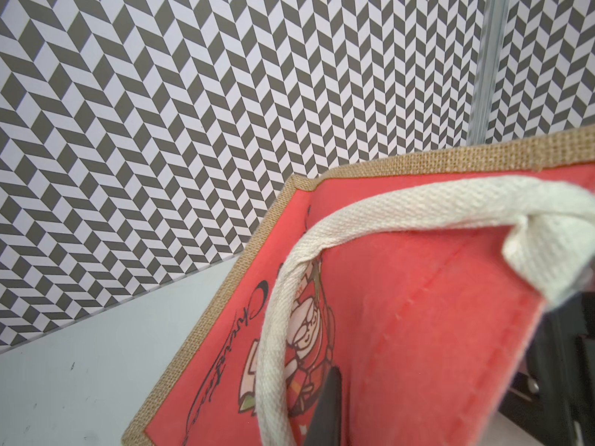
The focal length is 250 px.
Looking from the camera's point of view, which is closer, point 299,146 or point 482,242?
point 482,242

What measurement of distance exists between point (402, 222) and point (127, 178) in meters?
0.467

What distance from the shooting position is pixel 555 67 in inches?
16.73

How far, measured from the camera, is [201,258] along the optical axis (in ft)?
1.758

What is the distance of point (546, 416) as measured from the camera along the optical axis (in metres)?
0.097

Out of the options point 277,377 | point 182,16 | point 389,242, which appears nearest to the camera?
point 389,242

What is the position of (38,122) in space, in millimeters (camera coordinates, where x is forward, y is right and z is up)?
(375, -329, 120)

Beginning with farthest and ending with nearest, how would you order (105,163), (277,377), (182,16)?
(105,163), (182,16), (277,377)

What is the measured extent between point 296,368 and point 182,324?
367 mm

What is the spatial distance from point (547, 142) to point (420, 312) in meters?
0.066

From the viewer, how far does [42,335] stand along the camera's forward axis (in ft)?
1.642

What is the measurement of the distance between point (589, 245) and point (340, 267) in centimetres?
7.5

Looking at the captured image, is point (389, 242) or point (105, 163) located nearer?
point (389, 242)

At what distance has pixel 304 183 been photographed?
0.213m

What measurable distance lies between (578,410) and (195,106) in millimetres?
494

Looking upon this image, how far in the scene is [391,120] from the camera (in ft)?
1.749

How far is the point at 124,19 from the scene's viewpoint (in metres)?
0.355

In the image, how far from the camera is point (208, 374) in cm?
17.3

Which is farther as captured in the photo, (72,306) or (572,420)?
(72,306)

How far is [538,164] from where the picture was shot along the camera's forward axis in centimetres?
6.9

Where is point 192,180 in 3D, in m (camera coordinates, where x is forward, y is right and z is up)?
(0.464, -0.178, 0.068)

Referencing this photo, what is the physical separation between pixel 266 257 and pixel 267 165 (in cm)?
32.2

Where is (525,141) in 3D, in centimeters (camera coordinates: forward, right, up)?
(7.5, 7.5, 2.6)
